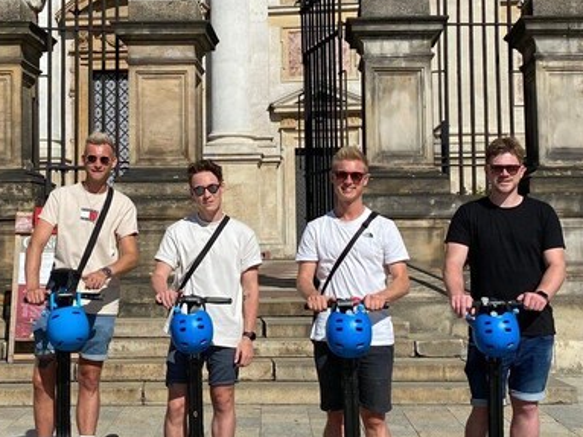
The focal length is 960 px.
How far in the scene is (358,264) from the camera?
13.9 feet

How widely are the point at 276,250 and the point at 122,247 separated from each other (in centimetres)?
1512

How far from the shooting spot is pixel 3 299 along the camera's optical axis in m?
9.22

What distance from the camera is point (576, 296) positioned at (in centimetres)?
1007

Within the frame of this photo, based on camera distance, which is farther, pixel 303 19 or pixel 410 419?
pixel 303 19

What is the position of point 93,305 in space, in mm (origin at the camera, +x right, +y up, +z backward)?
(-988, -434, -4726)

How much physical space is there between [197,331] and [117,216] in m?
0.90

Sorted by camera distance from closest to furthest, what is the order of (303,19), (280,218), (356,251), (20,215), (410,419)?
(356,251)
(410,419)
(20,215)
(303,19)
(280,218)

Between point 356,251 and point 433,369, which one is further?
point 433,369

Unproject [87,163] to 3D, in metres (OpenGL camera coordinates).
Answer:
(-1.03, 0.28, -4.77)

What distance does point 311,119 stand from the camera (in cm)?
1271

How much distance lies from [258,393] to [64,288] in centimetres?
346

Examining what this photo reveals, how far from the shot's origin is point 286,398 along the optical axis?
7.79 m

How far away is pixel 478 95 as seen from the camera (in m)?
20.4

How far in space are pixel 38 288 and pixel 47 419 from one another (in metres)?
0.69

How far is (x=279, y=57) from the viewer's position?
21269 millimetres

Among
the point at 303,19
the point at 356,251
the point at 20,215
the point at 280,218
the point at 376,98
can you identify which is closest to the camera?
the point at 356,251

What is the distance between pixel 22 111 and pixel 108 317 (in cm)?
585

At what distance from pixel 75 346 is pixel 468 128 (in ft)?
53.3

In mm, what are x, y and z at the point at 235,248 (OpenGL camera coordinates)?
(-267, -143, -4510)

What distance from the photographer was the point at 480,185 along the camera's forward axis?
1984 centimetres

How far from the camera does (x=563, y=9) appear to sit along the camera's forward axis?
10421mm

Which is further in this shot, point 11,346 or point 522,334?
point 11,346
